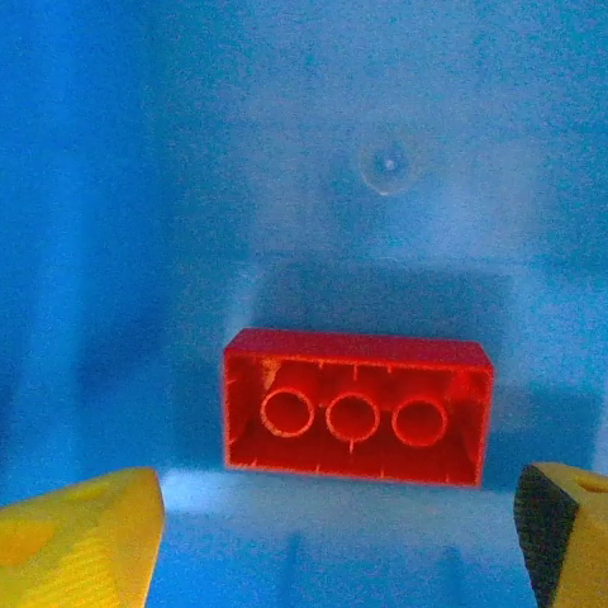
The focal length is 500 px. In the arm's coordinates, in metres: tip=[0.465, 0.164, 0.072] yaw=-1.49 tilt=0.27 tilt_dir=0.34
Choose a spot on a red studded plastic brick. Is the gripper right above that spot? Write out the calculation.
Red studded plastic brick: at (356, 408)
Where the gripper would land: (347, 422)
Gap right in the picture ≈ 0.002 m
Gap up in the picture ≈ 0.002 m
Picture right, in the arm's axes = (cos(yaw), sin(yaw)) = (cos(-1.49), sin(-1.49)) = (0.081, -0.997)
Picture up, in the arm's axes = (-sin(yaw), cos(yaw)) = (0.997, 0.081)
Move = gap right × picture right + gap up × picture up = 0.002 × (0.081, -0.997) + 0.002 × (0.997, 0.081) = (0.002, -0.002) m
Goal = tip + move = (0.465, 0.164) + (0.002, -0.002) = (0.467, 0.162) m
Length of the move = √(0.002² + (-0.002)²) = 0.003 m
Lined up (within 0.02 m)? 0.003 < 0.02, so yes
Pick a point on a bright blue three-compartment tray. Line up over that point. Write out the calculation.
Bright blue three-compartment tray: at (58, 253)
Where the gripper would land: (347, 422)
Gap right in the picture ≈ -0.055 m
Gap up in the picture ≈ 0.045 m
Picture right, in the arm's axes = (cos(yaw), sin(yaw)) = (cos(-1.49), sin(-1.49)) = (0.081, -0.997)
Picture up, in the arm's axes = (-sin(yaw), cos(yaw)) = (0.997, 0.081)
Move = gap right × picture right + gap up × picture up = -0.055 × (0.081, -0.997) + 0.045 × (0.997, 0.081) = (0.040, 0.058) m
Goal = tip + move = (0.465, 0.164) + (0.040, 0.058) = (0.505, 0.222) m
Length of the move = √(0.040² + 0.058²) = 0.070 m
Lined up already (within 0.02 m)? 0.070 ≥ 0.02, so no
